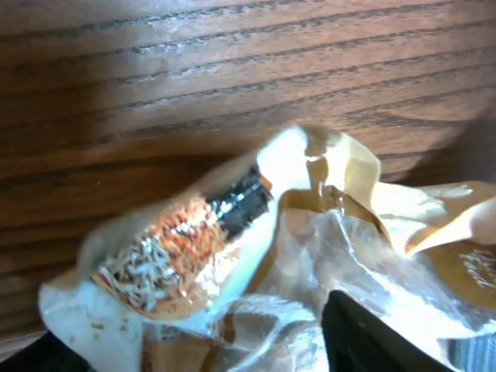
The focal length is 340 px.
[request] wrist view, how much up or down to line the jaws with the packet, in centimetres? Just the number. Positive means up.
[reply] +2.7
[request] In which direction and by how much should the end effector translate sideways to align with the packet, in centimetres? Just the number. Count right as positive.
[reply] -1.3
